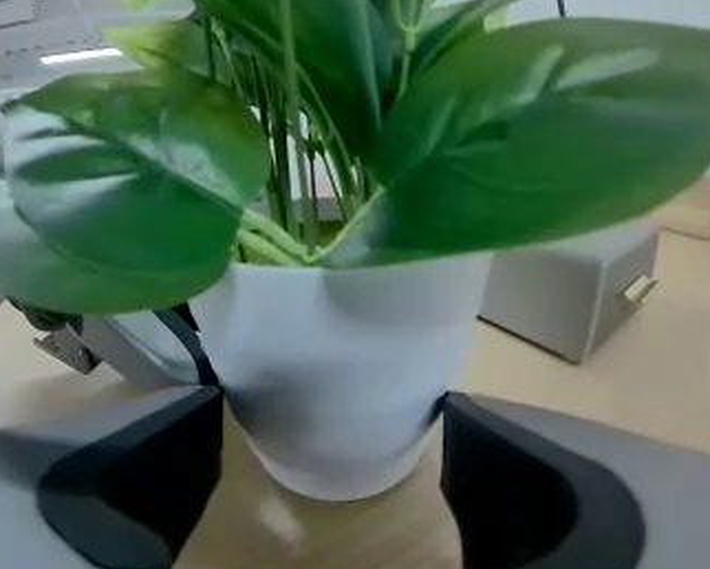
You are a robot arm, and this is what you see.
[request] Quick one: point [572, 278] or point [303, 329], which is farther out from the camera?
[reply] point [572, 278]
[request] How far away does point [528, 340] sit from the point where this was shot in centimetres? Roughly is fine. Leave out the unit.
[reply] 24
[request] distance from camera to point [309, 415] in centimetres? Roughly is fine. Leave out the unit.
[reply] 9
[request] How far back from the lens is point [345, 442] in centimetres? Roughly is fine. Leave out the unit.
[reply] 9
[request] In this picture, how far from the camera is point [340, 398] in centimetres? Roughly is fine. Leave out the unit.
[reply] 8
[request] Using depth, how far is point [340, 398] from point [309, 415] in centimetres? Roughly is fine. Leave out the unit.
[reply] 1
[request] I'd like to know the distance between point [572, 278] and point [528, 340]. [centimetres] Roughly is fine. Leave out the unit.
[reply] 6
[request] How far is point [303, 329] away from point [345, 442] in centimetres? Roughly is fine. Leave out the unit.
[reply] 4
